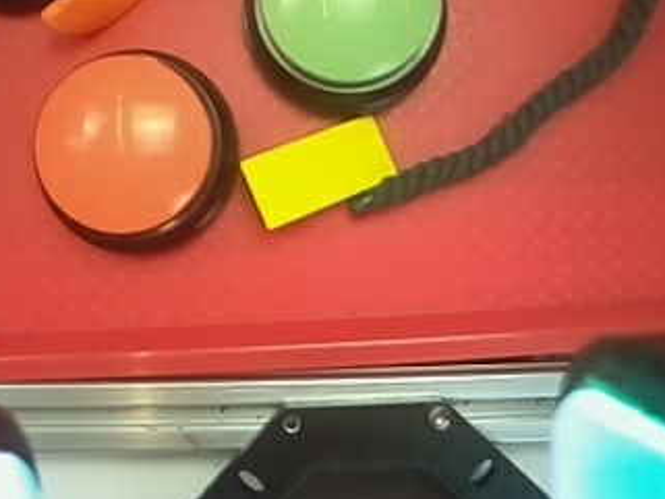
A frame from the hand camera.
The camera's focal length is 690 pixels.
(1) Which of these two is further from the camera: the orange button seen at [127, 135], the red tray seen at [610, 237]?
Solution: It's the red tray.
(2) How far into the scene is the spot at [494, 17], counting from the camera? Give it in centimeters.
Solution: The camera is 30.8 centimeters from the spot at [494, 17].
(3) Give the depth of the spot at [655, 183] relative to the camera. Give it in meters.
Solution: 0.312 meters, roughly.
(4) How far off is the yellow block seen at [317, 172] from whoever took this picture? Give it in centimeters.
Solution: Estimated at 29.1 centimeters.
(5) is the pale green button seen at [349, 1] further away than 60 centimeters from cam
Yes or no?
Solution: No.
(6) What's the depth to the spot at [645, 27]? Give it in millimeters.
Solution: 306 millimeters from the camera.
